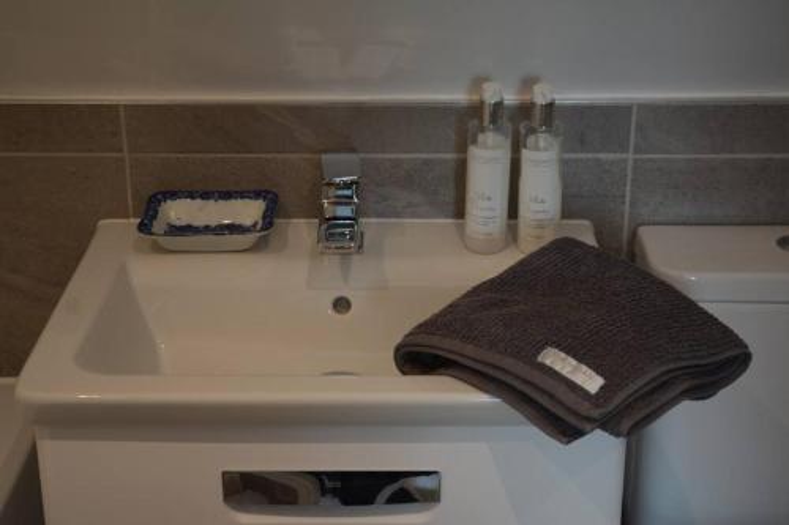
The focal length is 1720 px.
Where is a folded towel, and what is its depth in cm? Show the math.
Pixel: (578, 342)
Endpoints: (411, 333), (748, 355)
Apparent size = √((748 - 411)² + (355 - 333)²) = 338 px
Physical size ≈ 31.7 cm
Depth = focal length × physical size / apparent size = 1720 × 31.7 / 338 = 161.3 cm
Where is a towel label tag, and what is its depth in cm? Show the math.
Pixel: (572, 369)
Endpoints: (540, 352), (602, 385)
Apparent size = √((602 - 540)² + (385 - 352)²) = 70 px
Physical size ≈ 6.4 cm
Depth = focal length × physical size / apparent size = 1720 × 6.4 / 70 = 157.3 cm
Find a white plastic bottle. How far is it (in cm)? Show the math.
Pixel: (488, 175)
Endpoints: (483, 253), (493, 82)
Apparent size = √((493 - 483)² + (253 - 82)²) = 171 px
Physical size ≈ 17.9 cm
Depth = focal length × physical size / apparent size = 1720 × 17.9 / 171 = 180.0 cm
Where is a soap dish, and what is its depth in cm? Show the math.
Pixel: (209, 219)
Endpoints: (138, 224), (273, 215)
Apparent size = √((273 - 138)² + (224 - 215)²) = 135 px
Physical size ≈ 14.8 cm
Depth = focal length × physical size / apparent size = 1720 × 14.8 / 135 = 188.6 cm
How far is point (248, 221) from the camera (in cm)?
187.4
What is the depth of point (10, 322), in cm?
196.3
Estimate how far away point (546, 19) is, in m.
1.808
